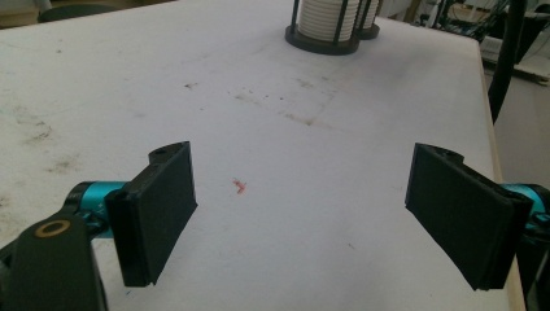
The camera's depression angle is 39 deg.
